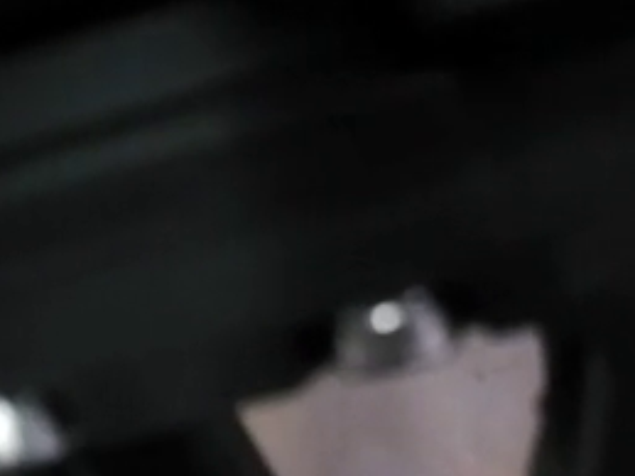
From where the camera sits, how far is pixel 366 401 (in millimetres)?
180

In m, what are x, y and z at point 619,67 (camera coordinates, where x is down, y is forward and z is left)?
(-0.007, 0.051, -0.013)

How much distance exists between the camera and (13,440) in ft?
0.213

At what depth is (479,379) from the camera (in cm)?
18.6

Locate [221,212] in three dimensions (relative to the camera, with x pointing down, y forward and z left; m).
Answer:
(-0.001, 0.054, 0.004)

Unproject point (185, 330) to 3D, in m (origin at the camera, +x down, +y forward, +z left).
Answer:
(0.004, 0.059, 0.006)

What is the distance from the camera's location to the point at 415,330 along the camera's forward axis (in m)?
0.063

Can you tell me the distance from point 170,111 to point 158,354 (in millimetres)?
16

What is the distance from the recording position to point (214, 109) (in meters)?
0.052

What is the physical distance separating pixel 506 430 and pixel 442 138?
0.449 feet

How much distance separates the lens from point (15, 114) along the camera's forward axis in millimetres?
53

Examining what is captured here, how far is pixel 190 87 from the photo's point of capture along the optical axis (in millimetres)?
52

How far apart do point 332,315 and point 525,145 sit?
0.016 meters

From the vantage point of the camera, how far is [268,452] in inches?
6.80

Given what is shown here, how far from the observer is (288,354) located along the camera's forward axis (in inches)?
2.56
